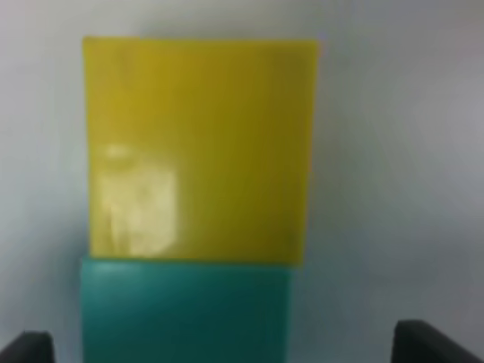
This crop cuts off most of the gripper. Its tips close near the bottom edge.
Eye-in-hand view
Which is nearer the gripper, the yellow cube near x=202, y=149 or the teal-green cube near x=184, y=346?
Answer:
The teal-green cube is nearer.
